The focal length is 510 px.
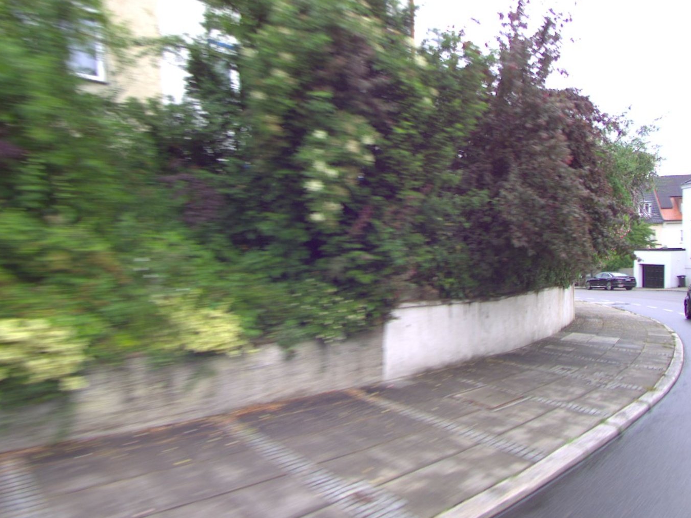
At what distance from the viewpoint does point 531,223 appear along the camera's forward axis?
22.2 ft

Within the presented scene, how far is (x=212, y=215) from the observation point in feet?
20.4

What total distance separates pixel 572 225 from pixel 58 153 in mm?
5977

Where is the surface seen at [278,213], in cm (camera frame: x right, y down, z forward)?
(-81, -54, 619)

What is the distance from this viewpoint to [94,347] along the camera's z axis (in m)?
3.94

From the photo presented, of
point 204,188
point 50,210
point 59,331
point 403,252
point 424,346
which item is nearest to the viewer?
point 59,331

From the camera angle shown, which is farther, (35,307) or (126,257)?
(126,257)

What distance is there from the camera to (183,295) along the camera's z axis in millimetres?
4912

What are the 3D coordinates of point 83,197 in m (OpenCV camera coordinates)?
(-2.53, -0.58, 4.91)

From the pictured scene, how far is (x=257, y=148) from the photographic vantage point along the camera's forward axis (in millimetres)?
5446

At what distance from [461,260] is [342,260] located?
8.64ft

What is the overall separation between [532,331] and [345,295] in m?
5.61

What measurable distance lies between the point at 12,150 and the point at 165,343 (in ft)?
7.05

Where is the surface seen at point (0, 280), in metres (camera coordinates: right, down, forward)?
(-2.88, 0.17, 4.20)

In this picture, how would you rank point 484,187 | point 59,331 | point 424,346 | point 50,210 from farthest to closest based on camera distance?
1. point 484,187
2. point 424,346
3. point 50,210
4. point 59,331

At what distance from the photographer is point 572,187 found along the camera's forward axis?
21.0ft

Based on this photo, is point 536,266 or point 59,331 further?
point 536,266

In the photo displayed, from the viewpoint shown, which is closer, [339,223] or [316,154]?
[316,154]

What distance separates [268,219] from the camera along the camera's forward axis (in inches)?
270

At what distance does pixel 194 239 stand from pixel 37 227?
1.81 m

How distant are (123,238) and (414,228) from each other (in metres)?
3.85

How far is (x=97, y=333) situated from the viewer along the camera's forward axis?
4.05 metres

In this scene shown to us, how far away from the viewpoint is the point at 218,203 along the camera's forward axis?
20.6 ft
